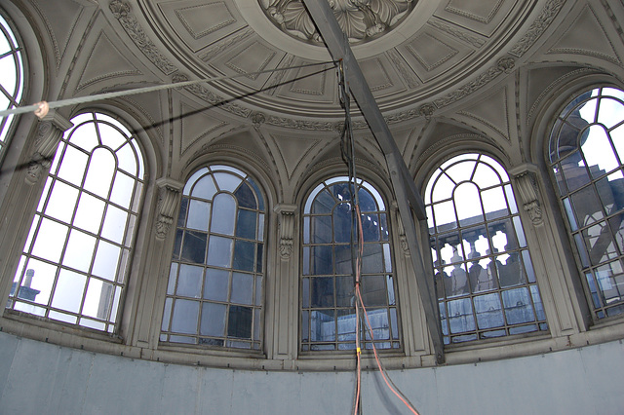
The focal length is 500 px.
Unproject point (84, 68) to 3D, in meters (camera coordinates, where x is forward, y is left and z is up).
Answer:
(6.72, 3.05, 1.86)

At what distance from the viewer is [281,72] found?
7945mm

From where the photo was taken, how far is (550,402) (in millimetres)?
5941

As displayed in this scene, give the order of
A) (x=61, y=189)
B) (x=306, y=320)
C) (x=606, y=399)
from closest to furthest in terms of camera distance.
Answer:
(x=606, y=399) < (x=61, y=189) < (x=306, y=320)

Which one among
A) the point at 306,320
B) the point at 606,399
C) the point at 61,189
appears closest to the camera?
the point at 606,399

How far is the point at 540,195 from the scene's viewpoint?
7.29m

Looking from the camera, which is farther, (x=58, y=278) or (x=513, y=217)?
(x=513, y=217)

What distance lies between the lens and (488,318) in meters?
7.16

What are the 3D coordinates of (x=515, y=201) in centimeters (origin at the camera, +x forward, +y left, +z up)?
(763, -309, 10)

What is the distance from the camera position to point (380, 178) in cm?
877

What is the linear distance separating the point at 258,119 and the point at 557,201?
479 cm

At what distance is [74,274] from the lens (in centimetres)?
646

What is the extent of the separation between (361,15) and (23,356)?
604cm

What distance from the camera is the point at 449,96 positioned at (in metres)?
7.99

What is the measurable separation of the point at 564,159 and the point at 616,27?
1878mm

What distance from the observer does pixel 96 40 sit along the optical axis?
6727 mm

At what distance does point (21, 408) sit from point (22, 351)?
1.90 feet

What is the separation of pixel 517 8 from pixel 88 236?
6.48 m

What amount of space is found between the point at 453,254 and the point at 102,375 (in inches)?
206

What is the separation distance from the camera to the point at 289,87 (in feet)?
26.8

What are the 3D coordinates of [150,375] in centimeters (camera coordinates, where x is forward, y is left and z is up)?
(639, 206, -214)

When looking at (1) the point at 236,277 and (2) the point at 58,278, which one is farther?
(1) the point at 236,277

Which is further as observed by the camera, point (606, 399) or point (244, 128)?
point (244, 128)
